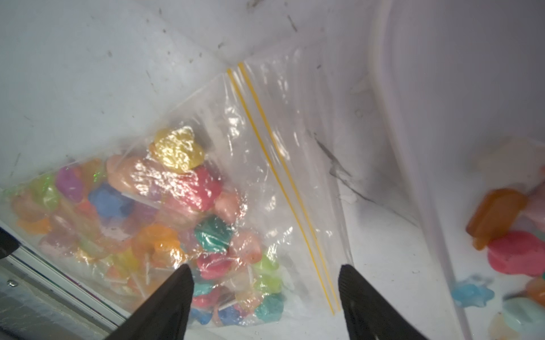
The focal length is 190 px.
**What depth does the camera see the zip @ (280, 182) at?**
10.3 cm

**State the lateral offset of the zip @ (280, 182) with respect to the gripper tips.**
Right: 0.6 cm

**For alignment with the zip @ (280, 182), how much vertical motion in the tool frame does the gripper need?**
Up: 3.5 cm

